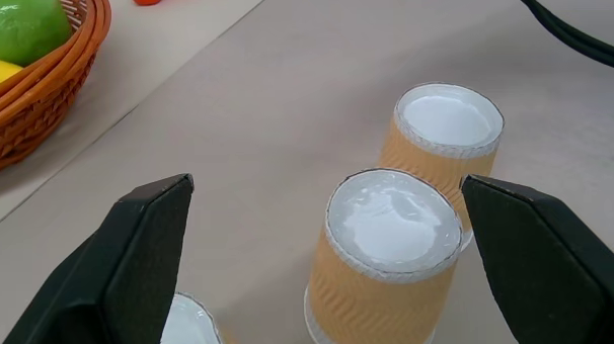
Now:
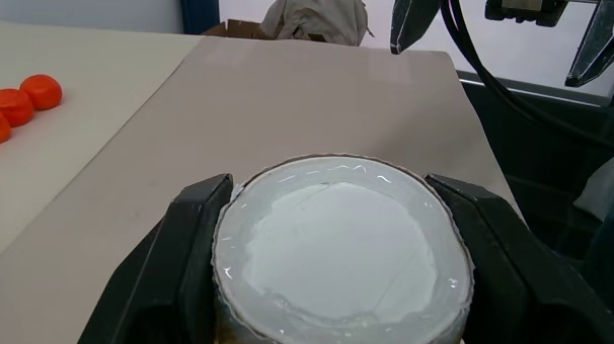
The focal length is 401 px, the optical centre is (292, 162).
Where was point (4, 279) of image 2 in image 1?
[183, 83]
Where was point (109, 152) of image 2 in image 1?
[261, 9]
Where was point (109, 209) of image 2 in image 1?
[258, 51]
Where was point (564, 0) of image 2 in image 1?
out of view
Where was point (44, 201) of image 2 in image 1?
[210, 38]
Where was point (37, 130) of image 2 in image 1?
out of view
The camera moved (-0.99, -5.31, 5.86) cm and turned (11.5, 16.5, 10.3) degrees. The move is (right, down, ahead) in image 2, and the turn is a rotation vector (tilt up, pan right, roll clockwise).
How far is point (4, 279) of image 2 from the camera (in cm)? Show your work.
Same point in image 1: (183, 83)
Lens distortion: too large to triangulate
Depth by eye: about 26.0 cm
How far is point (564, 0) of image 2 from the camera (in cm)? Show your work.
Same point in image 1: out of view, so can't triangulate
Depth by eye: about 18.8 cm
